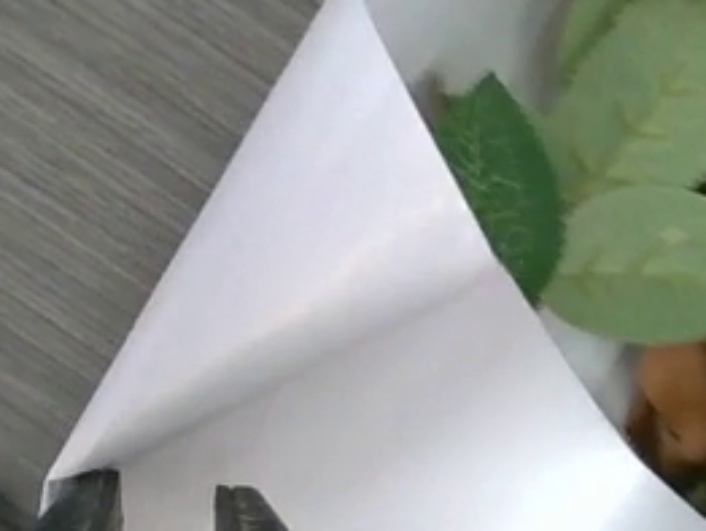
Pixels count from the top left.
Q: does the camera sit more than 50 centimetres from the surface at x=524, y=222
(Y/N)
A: N
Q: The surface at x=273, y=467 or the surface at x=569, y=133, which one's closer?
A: The surface at x=273, y=467 is in front.
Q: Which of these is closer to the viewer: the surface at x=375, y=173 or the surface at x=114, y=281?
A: The surface at x=375, y=173 is the nearer one.
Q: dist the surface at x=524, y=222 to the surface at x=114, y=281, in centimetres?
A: About 9.1 centimetres apart.
